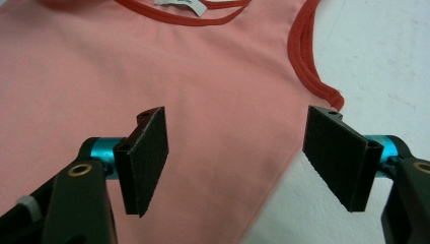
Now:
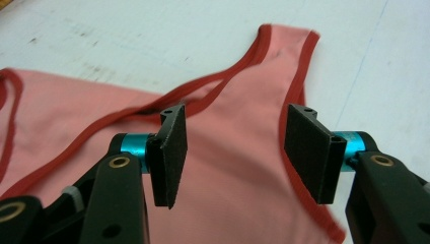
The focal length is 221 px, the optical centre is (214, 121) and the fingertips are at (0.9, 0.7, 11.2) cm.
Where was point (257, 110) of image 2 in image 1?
[270, 25]
